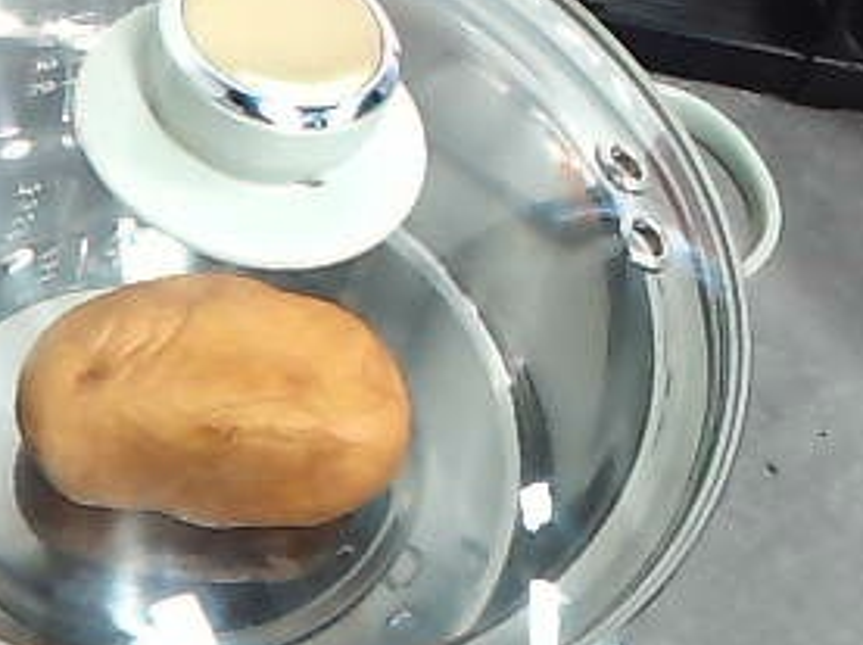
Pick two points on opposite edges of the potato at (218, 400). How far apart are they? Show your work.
True span: about 9.3 cm
Edges: (20, 400), (409, 400)
Span in pixels = 409 - 20 = 389 px
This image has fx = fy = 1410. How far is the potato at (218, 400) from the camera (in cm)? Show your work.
Depth = focal length * true span / span in pixels = 1410 * 9.3 / 389 = 33.7 cm
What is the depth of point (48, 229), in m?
0.40
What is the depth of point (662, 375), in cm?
33.2
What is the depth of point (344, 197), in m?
0.28
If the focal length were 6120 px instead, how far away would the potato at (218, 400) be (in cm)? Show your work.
Depth = focal length * true span / span in pixels = 6120 * 9.3 / 389 = 146.3 cm
